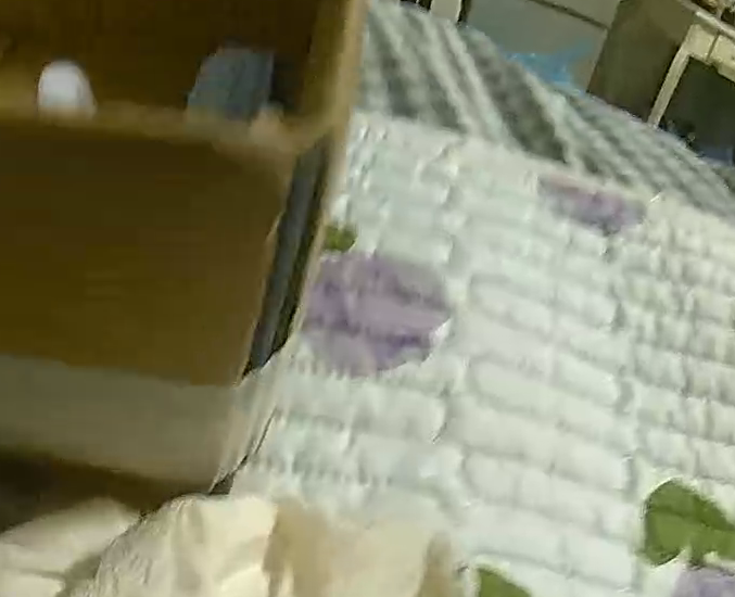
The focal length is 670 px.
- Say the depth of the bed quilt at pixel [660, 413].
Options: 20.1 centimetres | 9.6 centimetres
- 20.1 centimetres
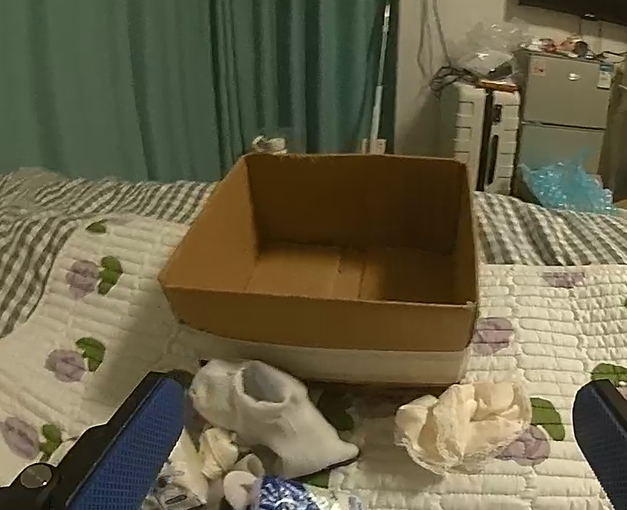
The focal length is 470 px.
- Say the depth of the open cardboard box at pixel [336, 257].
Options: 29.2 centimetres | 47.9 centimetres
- 47.9 centimetres
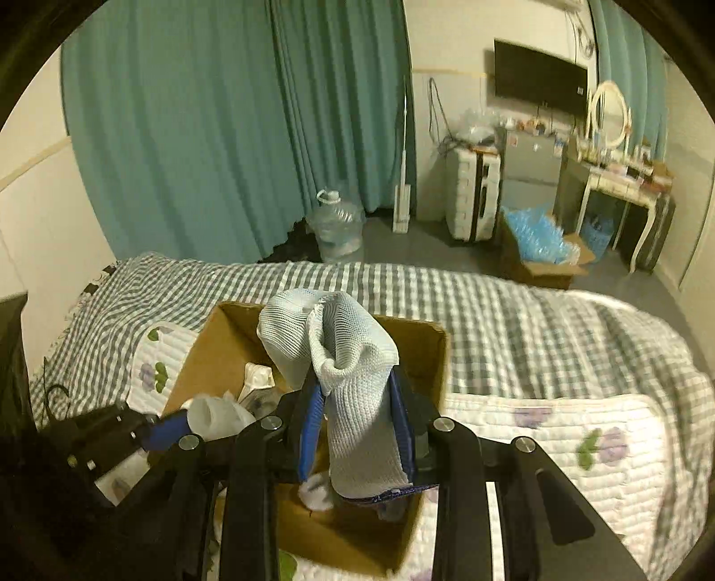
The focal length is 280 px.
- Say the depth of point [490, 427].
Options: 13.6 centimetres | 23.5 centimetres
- 23.5 centimetres
